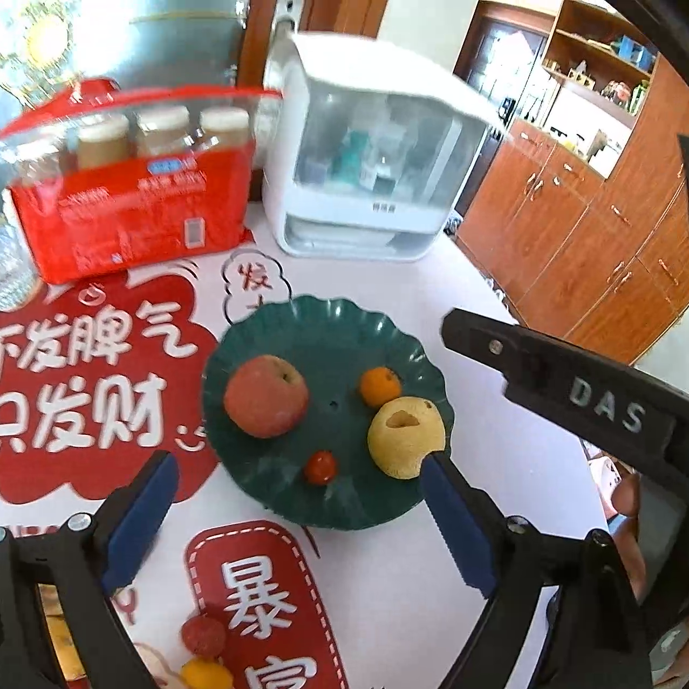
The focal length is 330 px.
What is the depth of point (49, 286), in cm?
34.0
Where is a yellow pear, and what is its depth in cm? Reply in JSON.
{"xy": [402, 438], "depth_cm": 24.9}
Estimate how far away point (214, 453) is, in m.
0.247
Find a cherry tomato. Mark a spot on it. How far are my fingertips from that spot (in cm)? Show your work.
Where the fingertips would meet: pixel (294, 451), depth ≈ 13.1 cm
Cherry tomato: pixel (320, 468), depth ≈ 25.5 cm
Forward = object depth - fingertip depth = 25.5 - 13.1 = 12.4 cm
Right of the fingertips ≈ 2.1 cm
Down from the fingertips ≈ 4.7 cm
Straight-line distance = sqrt(forward^2 + right^2 + down^2) = sqrt(12.4^2 + 2.1^2 + 4.7^2) = 13.4 cm
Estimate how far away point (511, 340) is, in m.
0.095
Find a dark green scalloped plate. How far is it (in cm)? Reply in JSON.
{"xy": [329, 334], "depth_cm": 35.4}
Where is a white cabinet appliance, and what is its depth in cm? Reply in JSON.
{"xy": [367, 161], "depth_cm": 33.9}
